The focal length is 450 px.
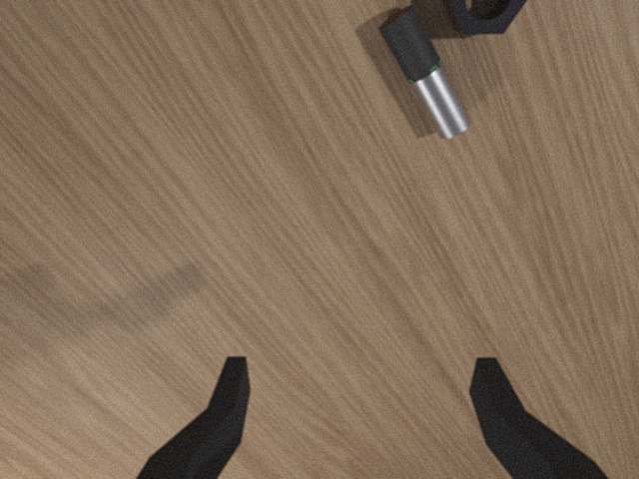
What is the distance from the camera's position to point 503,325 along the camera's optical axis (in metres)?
0.319

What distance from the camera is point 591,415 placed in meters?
0.364

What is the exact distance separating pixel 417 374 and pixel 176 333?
7.37 inches

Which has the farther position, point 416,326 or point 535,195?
point 416,326

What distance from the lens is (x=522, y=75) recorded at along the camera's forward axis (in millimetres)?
231

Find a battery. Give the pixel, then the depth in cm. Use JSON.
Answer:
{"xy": [425, 72], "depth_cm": 21.5}

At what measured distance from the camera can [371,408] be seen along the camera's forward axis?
371 mm

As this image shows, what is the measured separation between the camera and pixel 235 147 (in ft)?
0.846

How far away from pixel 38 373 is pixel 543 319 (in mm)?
393

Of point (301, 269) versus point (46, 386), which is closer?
point (301, 269)

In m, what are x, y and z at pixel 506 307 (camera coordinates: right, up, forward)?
(0.130, -0.047, 0.311)

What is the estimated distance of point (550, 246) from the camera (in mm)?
284

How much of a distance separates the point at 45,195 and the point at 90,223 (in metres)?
0.030

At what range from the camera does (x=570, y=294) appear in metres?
0.303

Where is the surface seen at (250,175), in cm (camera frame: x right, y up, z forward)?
(-4.1, 3.8, 26.7)

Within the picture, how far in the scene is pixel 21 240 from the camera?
0.298 meters

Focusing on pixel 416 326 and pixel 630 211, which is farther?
pixel 416 326

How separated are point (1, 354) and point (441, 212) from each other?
1.159 ft
